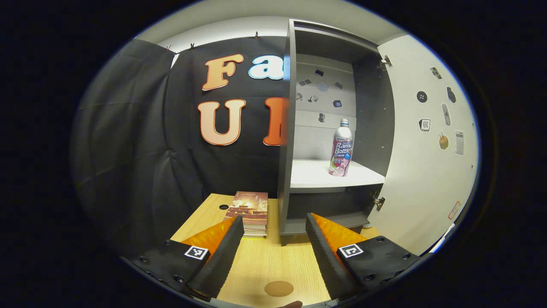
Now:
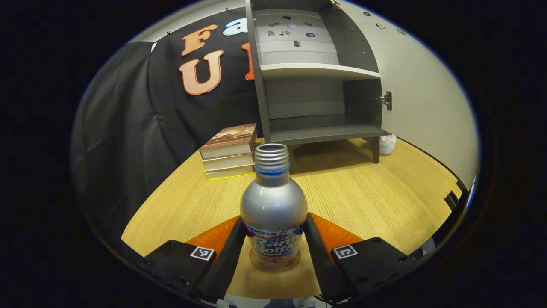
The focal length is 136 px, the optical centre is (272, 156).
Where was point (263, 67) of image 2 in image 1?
[293, 185]
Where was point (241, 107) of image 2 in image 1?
[255, 167]
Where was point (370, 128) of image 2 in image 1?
[360, 217]
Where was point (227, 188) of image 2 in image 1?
[245, 247]
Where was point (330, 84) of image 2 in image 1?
hidden
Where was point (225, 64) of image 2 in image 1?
[246, 120]
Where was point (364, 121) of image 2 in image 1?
[360, 206]
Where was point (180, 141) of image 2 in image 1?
[189, 182]
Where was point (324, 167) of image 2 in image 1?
hidden
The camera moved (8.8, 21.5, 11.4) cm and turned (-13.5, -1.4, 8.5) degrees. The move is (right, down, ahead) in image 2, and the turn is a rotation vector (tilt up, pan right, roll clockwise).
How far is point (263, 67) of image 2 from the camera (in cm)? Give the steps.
Match in image 1: (293, 185)
Lens distortion: too large to triangulate
Depth by eye ≈ 23.8 cm
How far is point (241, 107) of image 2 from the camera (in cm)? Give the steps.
Match in image 1: (255, 167)
Lens distortion: too large to triangulate
Depth by eye ≈ 72.2 cm
